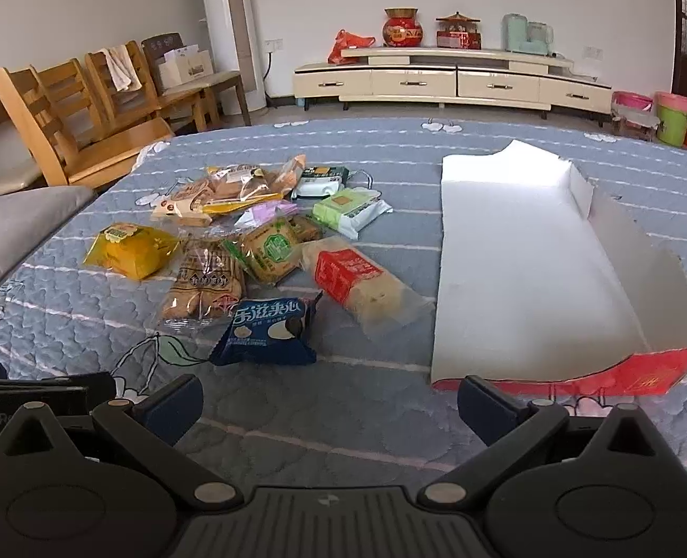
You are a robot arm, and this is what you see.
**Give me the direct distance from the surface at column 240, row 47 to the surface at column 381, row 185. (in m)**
2.54 meters.

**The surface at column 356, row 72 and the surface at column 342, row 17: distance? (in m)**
0.45 meters.

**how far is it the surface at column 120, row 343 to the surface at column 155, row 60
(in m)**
2.32 meters.

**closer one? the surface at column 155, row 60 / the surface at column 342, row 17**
The surface at column 155, row 60.

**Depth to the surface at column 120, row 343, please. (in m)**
0.25 meters.

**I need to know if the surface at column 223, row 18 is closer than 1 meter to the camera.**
No.

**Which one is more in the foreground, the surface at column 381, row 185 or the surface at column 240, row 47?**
The surface at column 381, row 185.

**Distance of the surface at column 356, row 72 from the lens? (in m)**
2.29 meters.

